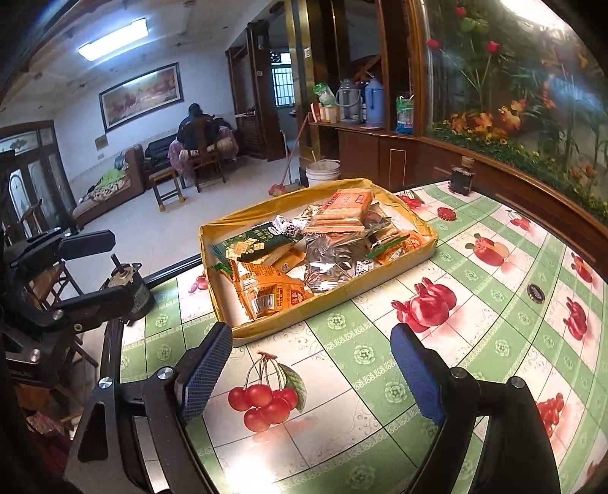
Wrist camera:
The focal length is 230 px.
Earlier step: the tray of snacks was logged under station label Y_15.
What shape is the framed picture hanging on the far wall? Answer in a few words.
A wide rectangle
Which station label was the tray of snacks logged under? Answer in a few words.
Station label Y_15
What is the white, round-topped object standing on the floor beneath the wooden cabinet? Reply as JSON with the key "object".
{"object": "bucket"}
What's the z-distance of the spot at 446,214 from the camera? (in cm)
37.5 centimeters.
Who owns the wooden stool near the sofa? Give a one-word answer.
Unknown
